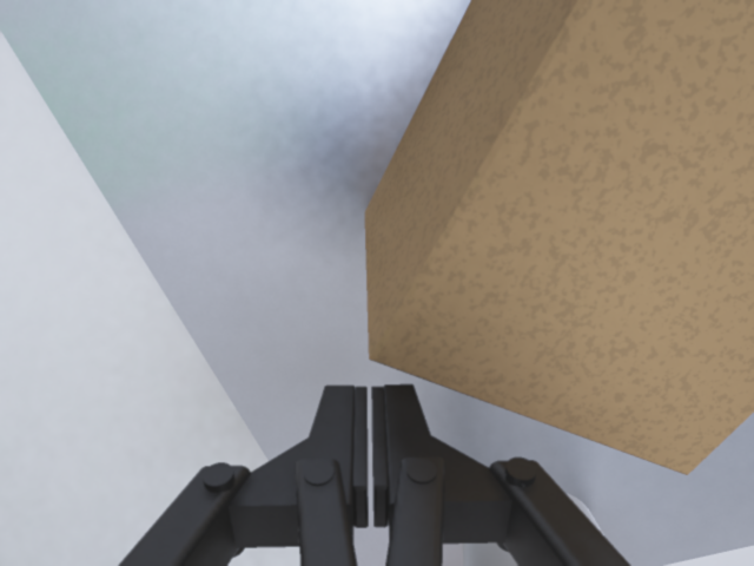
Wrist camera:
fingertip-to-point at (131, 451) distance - 0.123 metres
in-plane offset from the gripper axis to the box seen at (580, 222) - right by 0.031 metres and up by 0.041 metres
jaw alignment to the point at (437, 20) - right by 0.017 metres and up by 0.064 metres
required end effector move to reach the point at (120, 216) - left by 0.066 metres, up by 0.016 metres and forward by 0.057 metres
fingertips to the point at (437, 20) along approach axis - 0.058 metres
